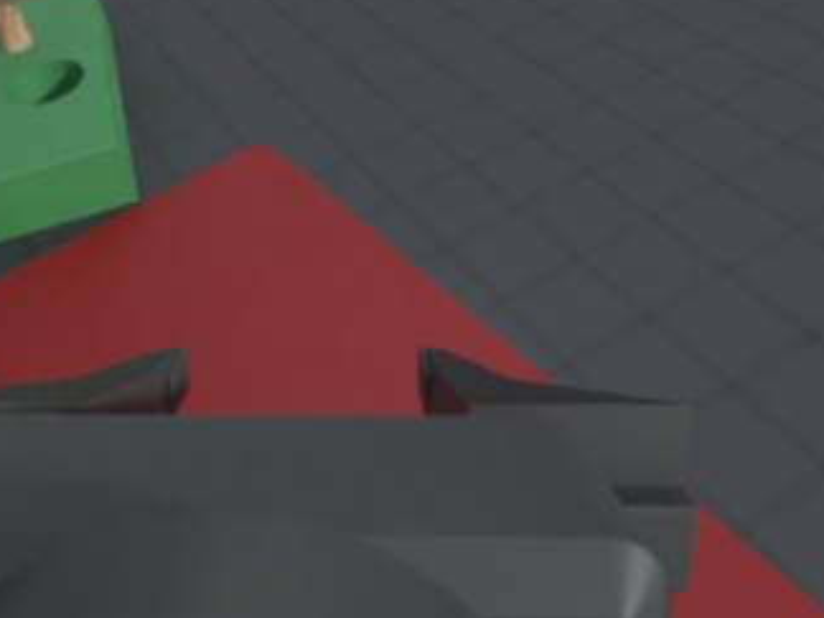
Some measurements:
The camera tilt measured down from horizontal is 49 degrees.
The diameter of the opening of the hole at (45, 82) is 4.2 cm.
